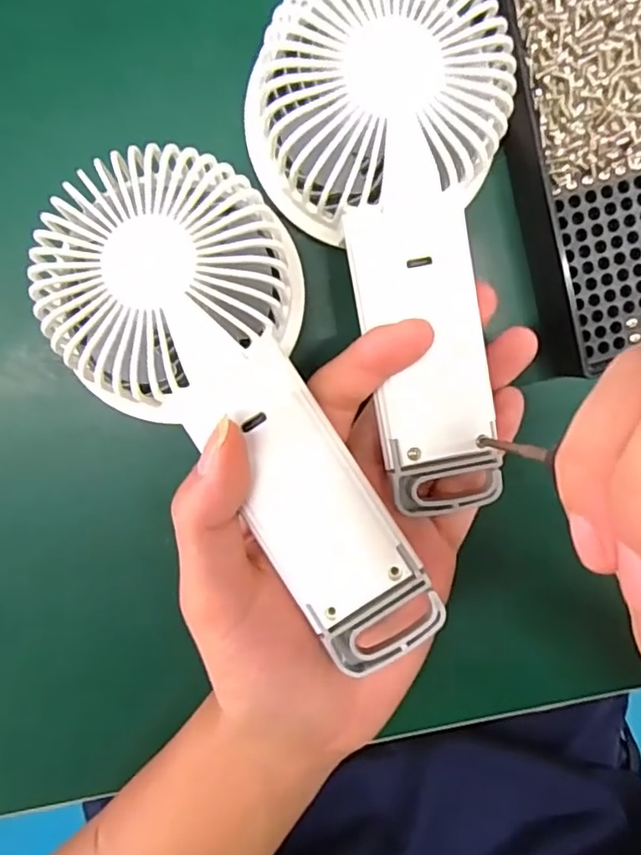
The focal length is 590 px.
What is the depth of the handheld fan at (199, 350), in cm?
19.3
